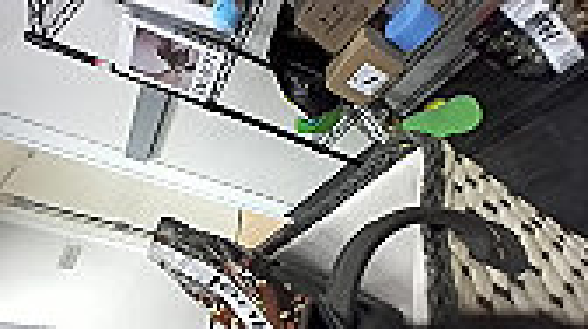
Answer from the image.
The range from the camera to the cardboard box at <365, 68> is 79.8 centimetres.
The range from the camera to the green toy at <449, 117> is 96.6 centimetres.
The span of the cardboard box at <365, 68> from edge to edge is 16.8 centimetres.
